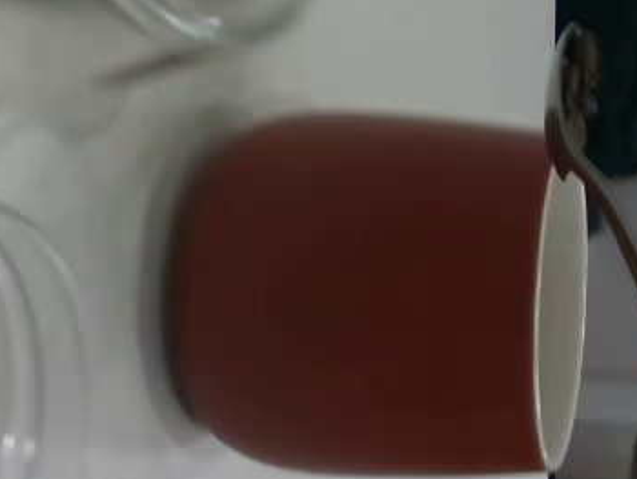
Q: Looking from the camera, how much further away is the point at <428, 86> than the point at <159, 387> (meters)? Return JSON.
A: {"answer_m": 0.219}
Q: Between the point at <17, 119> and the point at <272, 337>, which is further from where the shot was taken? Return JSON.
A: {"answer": "point at <272, 337>"}
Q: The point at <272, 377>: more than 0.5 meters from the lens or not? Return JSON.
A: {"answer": false}
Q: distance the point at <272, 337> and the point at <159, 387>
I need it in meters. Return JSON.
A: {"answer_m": 0.037}
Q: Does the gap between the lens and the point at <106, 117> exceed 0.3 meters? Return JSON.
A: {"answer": false}
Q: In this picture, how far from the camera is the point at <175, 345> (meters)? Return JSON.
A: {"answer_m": 0.263}
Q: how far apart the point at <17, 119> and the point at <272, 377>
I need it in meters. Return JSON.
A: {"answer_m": 0.080}
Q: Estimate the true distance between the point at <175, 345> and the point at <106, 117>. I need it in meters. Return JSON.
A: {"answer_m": 0.057}
